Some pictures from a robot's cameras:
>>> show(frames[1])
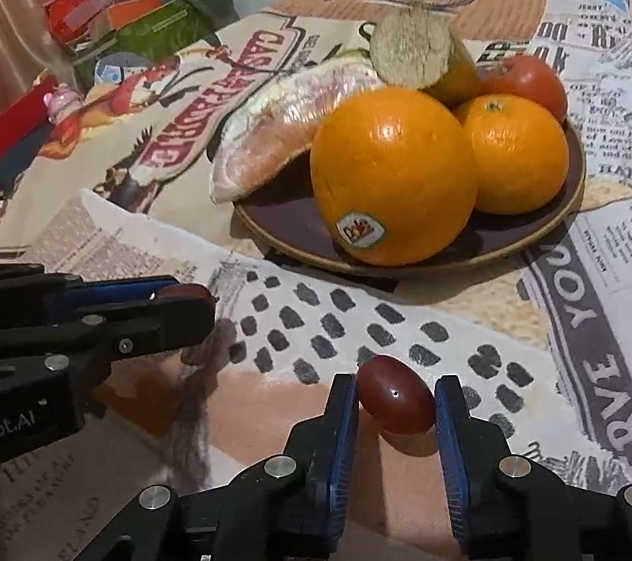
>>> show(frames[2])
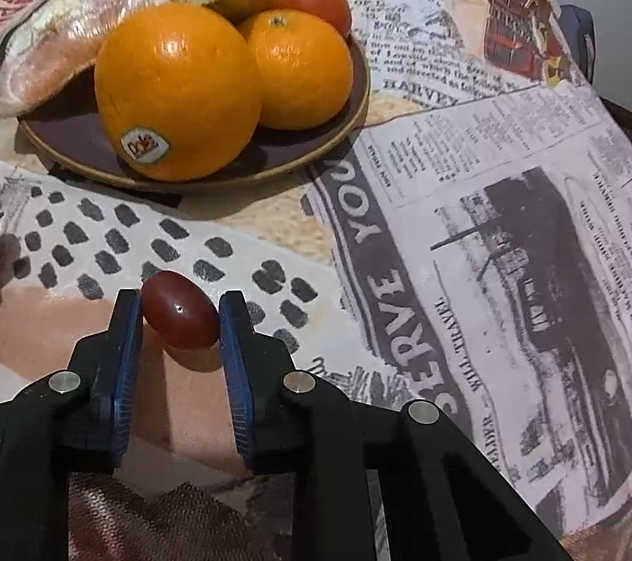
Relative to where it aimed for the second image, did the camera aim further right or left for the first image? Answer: left
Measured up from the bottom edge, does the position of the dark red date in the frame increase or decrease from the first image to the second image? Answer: increase
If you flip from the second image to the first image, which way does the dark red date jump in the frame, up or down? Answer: down
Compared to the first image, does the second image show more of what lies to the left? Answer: no
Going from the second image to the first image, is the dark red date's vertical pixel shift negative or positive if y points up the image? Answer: negative
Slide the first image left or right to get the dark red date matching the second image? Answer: left
